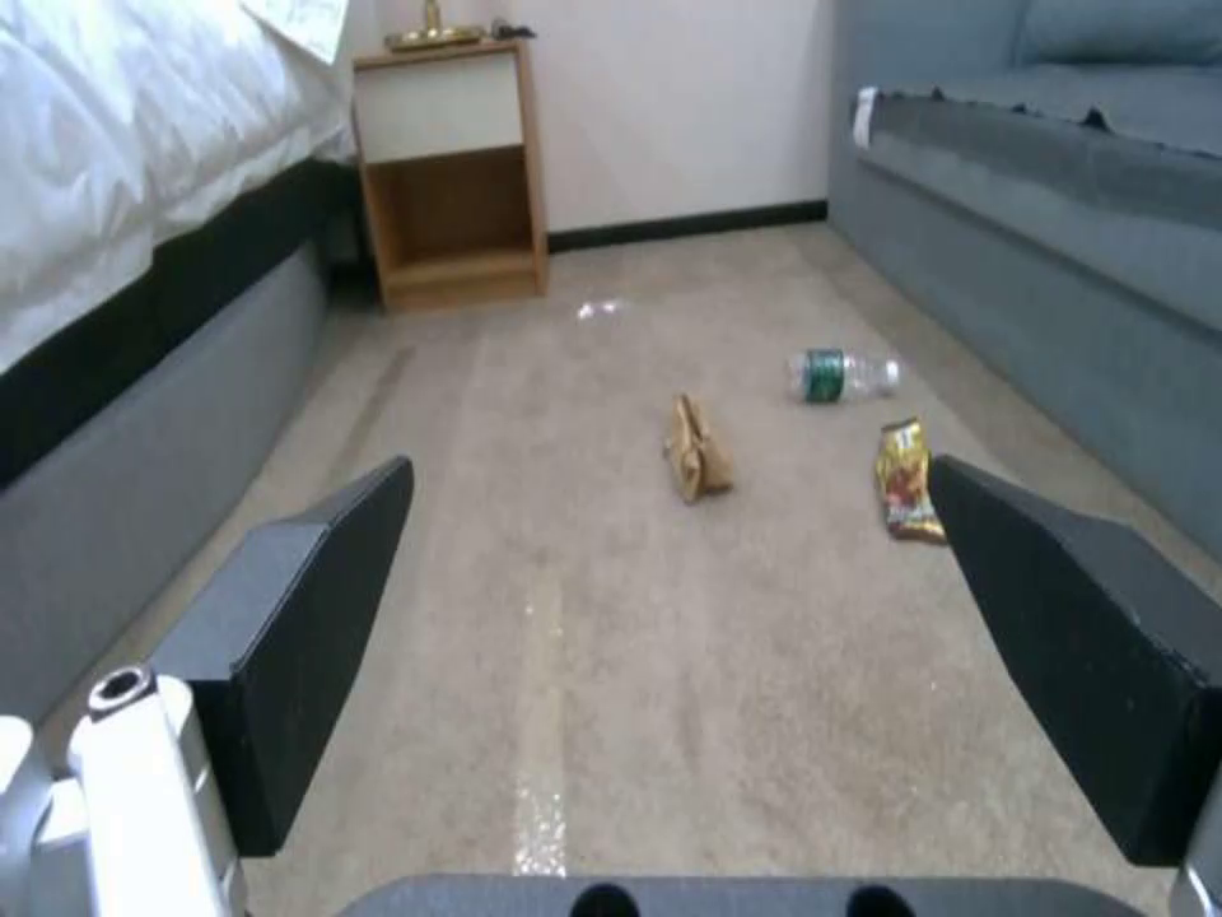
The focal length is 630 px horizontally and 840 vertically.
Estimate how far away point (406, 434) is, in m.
1.063
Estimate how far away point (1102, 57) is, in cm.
125.1
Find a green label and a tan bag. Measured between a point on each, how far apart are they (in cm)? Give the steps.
Green label: pixel (825, 364), depth ≈ 99.2 cm
Tan bag: pixel (702, 466), depth ≈ 83.8 cm
Offset across the image ≈ 25.0 cm
Depth offset = 99.2 − 83.8 = 15.4 cm
Distance = √(offset across the image² + depth offset²) = √(25.0² + 15.4²) = 29.4 cm
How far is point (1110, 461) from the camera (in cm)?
79.7
